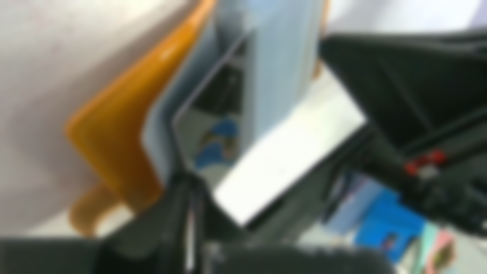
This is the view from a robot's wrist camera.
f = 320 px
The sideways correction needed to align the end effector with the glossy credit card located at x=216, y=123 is one centimetre right.
